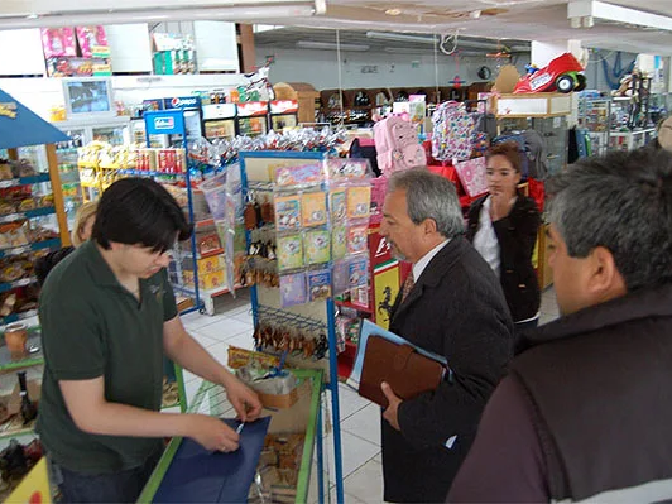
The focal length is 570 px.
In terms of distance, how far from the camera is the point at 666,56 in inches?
561

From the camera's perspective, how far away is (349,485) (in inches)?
125

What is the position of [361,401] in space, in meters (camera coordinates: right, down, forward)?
(0.19, 1.09, 4.14)

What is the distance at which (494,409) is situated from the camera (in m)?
0.98

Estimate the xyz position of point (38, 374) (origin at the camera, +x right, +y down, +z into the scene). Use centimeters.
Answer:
(-133, 55, 254)

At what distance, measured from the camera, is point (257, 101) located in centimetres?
786

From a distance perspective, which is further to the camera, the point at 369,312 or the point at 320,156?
the point at 369,312

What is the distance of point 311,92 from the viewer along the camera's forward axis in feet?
37.7

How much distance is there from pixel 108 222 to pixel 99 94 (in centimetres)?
803

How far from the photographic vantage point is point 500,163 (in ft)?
11.1

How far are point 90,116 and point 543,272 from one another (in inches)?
263

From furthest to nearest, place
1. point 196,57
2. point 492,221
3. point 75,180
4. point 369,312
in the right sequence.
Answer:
1. point 196,57
2. point 75,180
3. point 369,312
4. point 492,221

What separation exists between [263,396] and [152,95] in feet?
28.5

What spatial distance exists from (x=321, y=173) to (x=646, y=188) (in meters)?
1.56

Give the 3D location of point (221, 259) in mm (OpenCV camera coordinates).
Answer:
(-1275, 85, 6352)

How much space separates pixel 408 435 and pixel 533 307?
5.77 feet

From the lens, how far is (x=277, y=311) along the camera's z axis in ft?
8.76

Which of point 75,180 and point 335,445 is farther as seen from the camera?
point 75,180

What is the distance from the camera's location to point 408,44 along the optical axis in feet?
53.1

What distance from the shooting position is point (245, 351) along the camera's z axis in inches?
97.2

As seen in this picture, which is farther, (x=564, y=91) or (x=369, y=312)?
(x=564, y=91)

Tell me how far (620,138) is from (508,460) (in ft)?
28.7

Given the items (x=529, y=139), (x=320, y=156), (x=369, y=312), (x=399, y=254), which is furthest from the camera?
(x=529, y=139)
